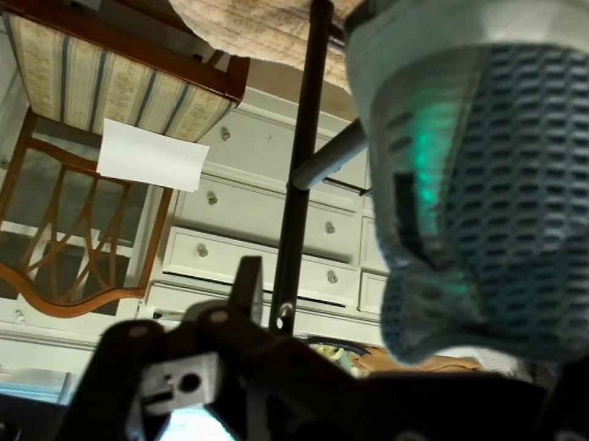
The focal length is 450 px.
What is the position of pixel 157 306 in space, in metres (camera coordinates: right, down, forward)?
(-0.416, 0.262, 1.368)

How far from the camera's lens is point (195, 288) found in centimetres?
142.4

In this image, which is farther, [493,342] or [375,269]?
[375,269]

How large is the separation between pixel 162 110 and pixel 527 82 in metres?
1.117

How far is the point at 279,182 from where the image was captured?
1653mm

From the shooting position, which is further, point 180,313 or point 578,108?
point 180,313

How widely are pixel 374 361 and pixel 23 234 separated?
1207mm

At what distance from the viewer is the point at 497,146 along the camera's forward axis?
0.307 feet

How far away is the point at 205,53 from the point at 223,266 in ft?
2.114

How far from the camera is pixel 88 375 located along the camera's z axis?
9.2 centimetres

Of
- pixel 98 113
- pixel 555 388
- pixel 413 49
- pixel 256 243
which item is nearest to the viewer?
pixel 555 388

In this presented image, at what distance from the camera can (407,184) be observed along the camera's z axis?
0.101 m

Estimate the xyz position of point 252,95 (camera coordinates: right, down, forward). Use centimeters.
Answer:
(-16.0, -47.6, 171.9)

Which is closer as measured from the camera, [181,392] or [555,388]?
[555,388]

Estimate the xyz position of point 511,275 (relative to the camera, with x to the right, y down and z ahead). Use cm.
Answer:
(4.4, 1.1, 9.1)

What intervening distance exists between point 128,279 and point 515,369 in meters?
1.396

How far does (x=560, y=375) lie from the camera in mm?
87

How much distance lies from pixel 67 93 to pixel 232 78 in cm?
40.8

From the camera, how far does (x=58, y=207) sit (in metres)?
1.320

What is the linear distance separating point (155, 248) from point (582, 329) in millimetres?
1411

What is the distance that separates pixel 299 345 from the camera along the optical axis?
9.6cm

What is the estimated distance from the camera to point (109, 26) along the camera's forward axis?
955mm

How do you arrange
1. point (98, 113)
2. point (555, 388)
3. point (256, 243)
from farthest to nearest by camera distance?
point (256, 243), point (98, 113), point (555, 388)
